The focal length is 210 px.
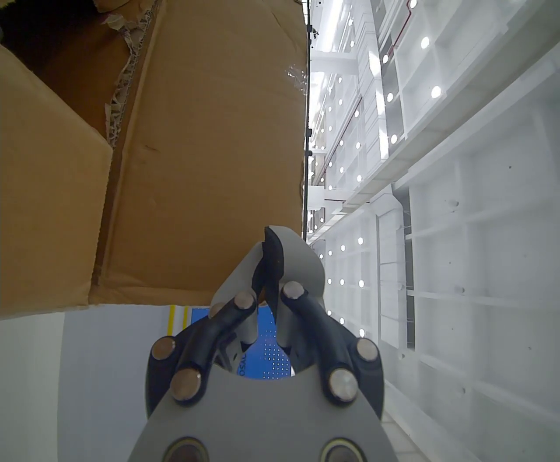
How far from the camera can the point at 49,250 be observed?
0.080m

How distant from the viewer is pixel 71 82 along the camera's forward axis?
12.0cm

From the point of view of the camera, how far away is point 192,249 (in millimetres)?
126

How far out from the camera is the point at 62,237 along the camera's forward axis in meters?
0.085

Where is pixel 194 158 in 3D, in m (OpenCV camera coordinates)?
(-0.050, -0.046, 0.131)

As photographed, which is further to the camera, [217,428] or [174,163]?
[174,163]

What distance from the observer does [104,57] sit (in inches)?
4.88

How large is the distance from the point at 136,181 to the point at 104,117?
1.74 inches

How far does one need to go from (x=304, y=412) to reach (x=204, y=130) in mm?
147

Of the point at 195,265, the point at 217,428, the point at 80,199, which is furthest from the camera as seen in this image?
the point at 195,265

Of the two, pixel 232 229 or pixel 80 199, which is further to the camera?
pixel 232 229

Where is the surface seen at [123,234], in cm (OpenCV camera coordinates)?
(-8.3, 0.1, 11.5)

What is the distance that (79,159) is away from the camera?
0.088 m

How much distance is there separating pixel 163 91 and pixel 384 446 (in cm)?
18.7

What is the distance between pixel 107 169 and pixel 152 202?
0.027 meters

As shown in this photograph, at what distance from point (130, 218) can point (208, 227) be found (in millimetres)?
43

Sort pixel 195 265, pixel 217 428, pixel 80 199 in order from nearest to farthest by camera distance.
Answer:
pixel 217 428, pixel 80 199, pixel 195 265

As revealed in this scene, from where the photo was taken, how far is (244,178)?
0.139m

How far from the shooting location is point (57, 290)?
86 millimetres

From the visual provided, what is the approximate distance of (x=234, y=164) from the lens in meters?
0.138

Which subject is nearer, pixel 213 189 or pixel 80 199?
pixel 80 199

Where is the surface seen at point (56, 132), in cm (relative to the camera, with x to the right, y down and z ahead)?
(-8.5, -4.0, 7.6)

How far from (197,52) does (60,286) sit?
16.2cm
